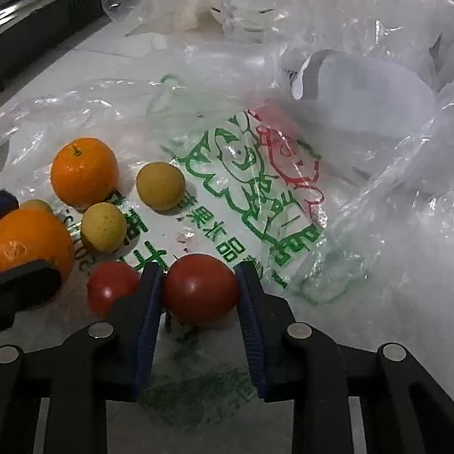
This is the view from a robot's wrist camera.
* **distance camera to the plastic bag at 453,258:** 0.090 meters.
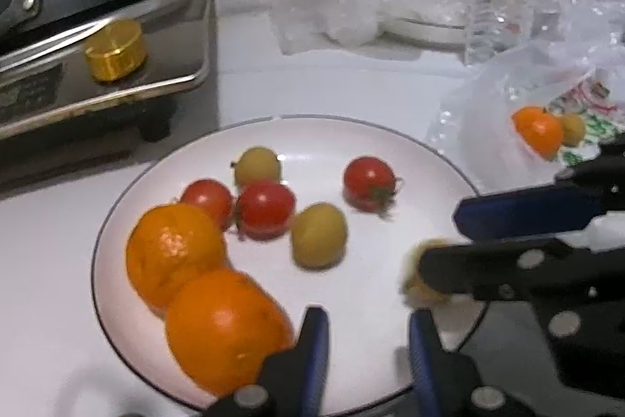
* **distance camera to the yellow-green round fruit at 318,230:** 0.171 meters.
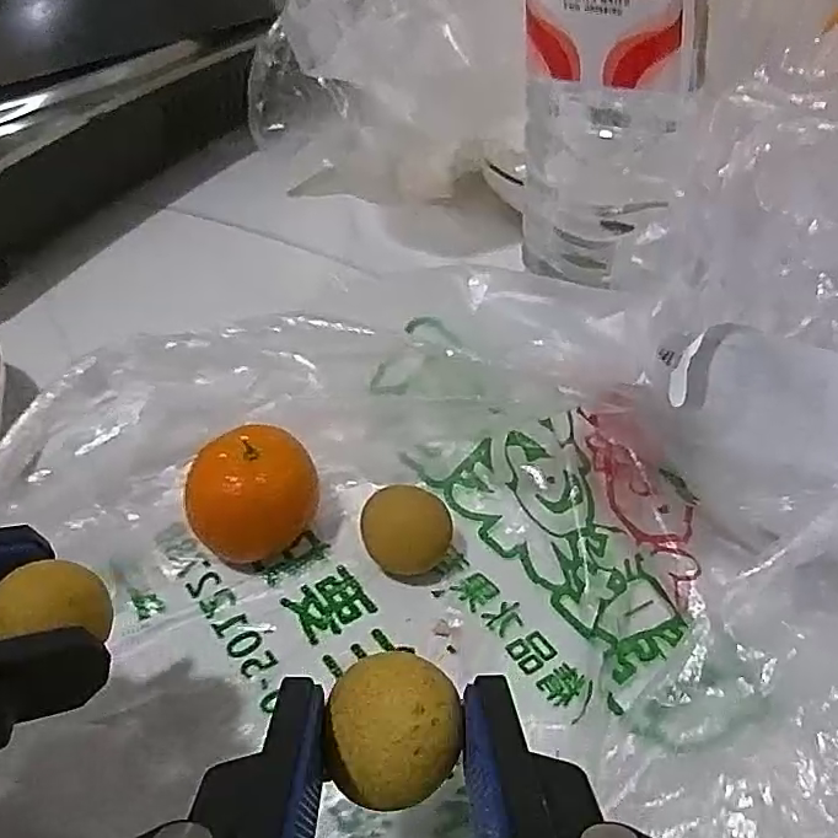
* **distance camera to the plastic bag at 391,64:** 0.277 meters.
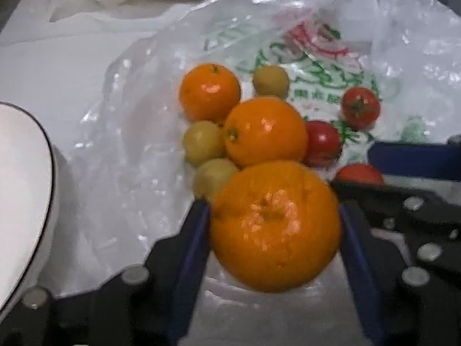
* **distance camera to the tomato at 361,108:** 0.221 meters.
